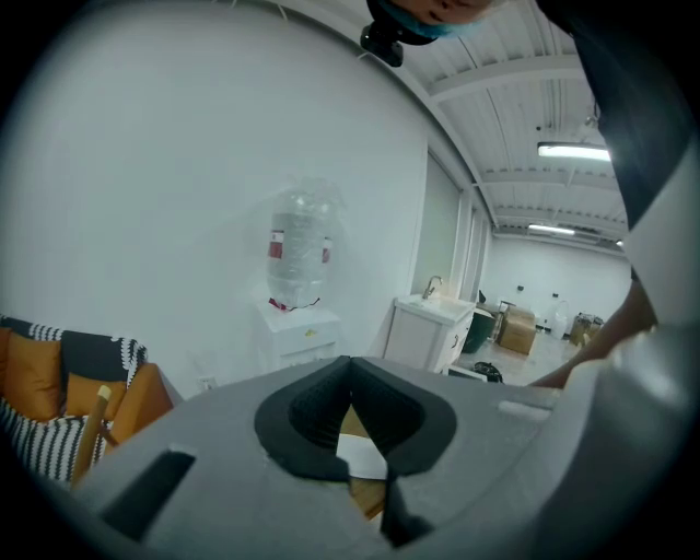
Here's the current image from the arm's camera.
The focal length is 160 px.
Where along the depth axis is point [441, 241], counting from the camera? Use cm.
approx. 208.9 cm
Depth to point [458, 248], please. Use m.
approx. 2.562 m
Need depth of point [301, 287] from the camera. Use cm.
approx. 59.2 cm
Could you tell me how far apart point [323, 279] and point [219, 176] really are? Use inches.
approx. 24.9 in
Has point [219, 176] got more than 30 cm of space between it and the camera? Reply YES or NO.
YES
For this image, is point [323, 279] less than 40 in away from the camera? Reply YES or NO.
YES
